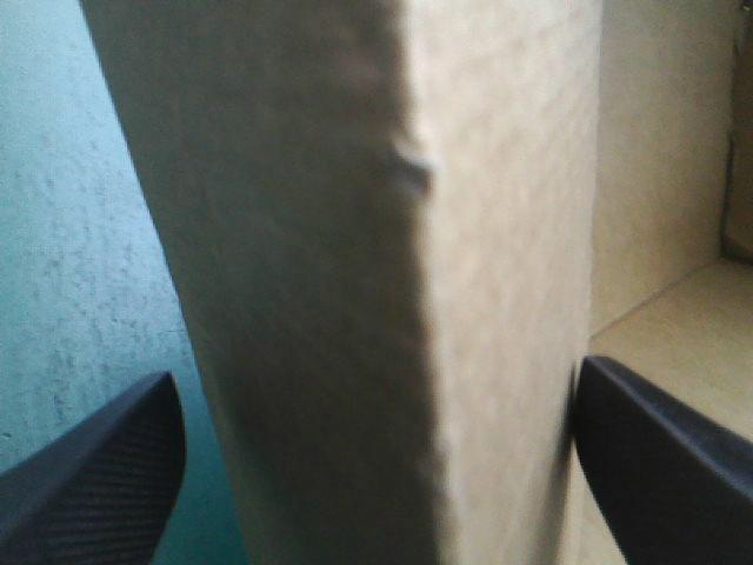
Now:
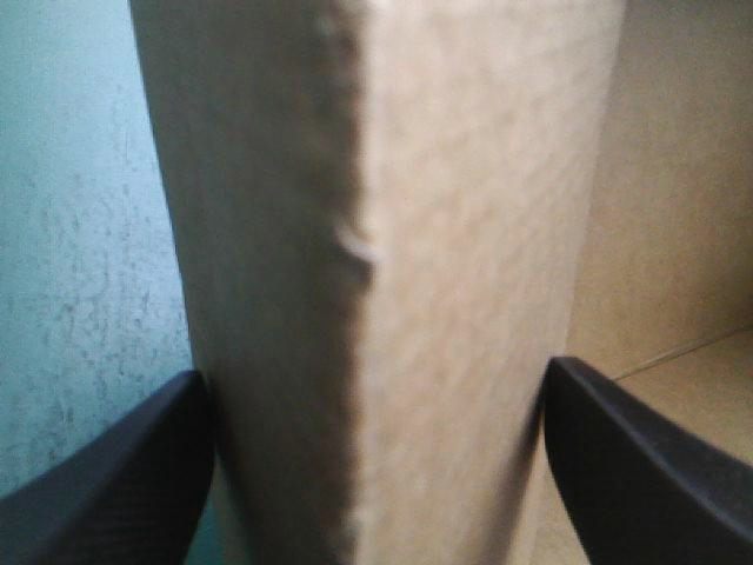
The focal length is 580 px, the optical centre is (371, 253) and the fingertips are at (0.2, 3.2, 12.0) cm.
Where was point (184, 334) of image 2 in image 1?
[170, 280]
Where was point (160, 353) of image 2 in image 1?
[150, 299]
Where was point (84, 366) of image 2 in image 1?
[77, 316]
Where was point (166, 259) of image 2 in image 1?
[143, 210]
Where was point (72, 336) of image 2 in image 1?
[62, 289]
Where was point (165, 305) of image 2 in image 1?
[148, 254]
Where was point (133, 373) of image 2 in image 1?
[126, 319]
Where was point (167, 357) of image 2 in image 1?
[157, 302]
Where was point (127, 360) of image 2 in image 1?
[119, 308]
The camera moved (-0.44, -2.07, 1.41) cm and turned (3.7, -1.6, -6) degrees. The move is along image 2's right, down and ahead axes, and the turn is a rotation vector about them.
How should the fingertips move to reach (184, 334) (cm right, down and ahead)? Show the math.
Same point in image 1: (170, 280)
Lens distortion: small
Corrected for the turn = (170, 280) rotated by (-3.7, 1.6, 6) degrees = (184, 297)
Disparity in y = 297 − 334 = -37 px
Pixels from centre = 297 − 253 = 44 px
Depth = (focal length × move down − pixels from centre × move ahead) ÷ disparity = (580 × (-2.07) − 44 × 1.41) ÷ (-37) = (-1200.6 − 62.04) ÷ (-37) = -1262.64 ÷ (-37) = 34.1 cm
Right of the camera = (x − centre x) × depth ÷ focal length = (184 − 371) × 34.1 ÷ 580 = -11.0 cm
Down from the camera = (y − centre y) × depth ÷ focal length = (334 − 253) × 34.1 ÷ 580 = 4.8 cm
From the fingertips = (right, down, depth) − fingertips = (-11.0, 4.8, 34.1) − (0.2, 3.2, 12.0) = (-11.2, 1.6, 22.1) cm
Between the fingers? no
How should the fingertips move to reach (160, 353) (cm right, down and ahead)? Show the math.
Same point in image 1: (150, 299)
Lens distortion: small
Corrected for the turn = (150, 299) rotated by (-3.7, 1.6, 6) degrees = (162, 314)
Disparity in y = 314 − 353 = -39 px
Pixels from centre = 314 − 253 = 61 px
Depth = (focal length × move down − pixels from centre × move ahead) ÷ disparity = (580 × (-2.07) − 61 × 1.41) ÷ (-39) = (-1200.6 − 86.01) ÷ (-39) = -1286.61 ÷ (-39) = 33.0 cm
Right of the camera = (x − centre x) × depth ÷ focal length = (160 − 371) × 33.0 ÷ 580 = -12.0 cm
Down from the camera = (y − centre y) × depth ÷ focal length = (353 − 253) × 33.0 ÷ 580 = 5.7 cm
From the fingertips = (right, down, depth) − fingertips = (-12.0, 5.7, 33.0) − (0.2, 3.2, 12.0) = (-12.2, 2.5, 21.0) cm
Between the fingers? no
